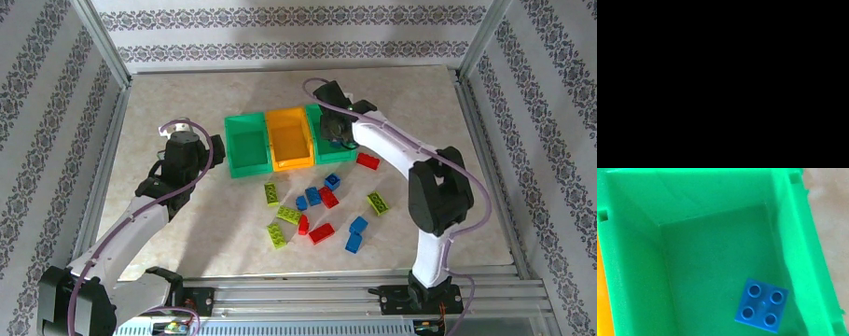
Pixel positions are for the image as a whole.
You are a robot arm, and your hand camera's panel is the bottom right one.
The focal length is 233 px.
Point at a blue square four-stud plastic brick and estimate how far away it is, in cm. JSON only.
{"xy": [761, 305], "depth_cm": 16.1}
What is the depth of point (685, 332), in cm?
19.6
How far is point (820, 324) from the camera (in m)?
0.136
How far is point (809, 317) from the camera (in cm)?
15.6
